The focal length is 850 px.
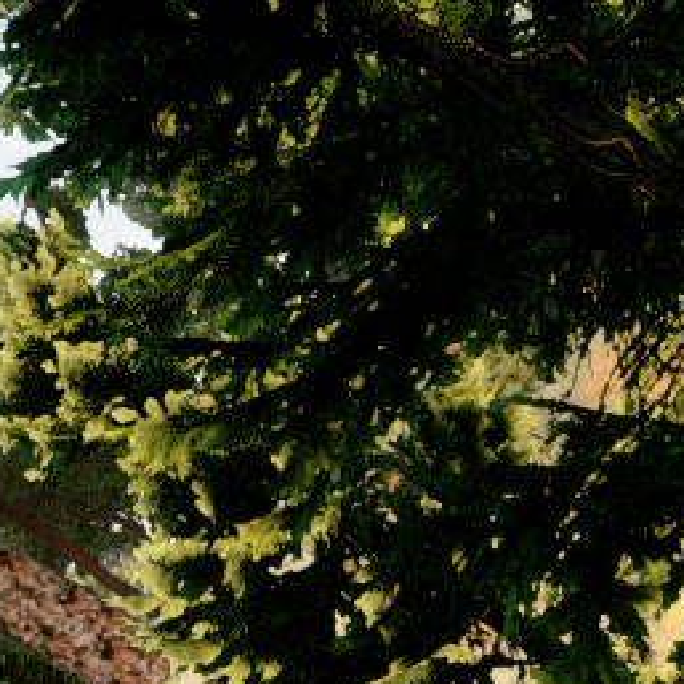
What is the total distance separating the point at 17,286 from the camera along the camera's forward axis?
15.6 ft

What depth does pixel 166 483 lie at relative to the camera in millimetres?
4485

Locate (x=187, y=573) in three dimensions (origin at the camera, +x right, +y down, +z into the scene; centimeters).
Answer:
(-78, 119, 431)

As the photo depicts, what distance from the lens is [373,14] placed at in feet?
7.31

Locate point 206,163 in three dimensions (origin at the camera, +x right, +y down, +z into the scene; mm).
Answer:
(-337, -442, 2167)

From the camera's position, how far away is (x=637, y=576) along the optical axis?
10053mm

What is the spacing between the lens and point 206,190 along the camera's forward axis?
2.57 m

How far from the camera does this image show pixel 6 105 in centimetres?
278

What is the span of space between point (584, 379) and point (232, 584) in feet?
66.1

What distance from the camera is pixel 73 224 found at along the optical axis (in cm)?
5081

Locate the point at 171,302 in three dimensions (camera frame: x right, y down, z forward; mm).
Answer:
(-503, -113, 2557)

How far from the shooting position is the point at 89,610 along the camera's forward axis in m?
16.8

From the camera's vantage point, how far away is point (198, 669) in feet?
16.2
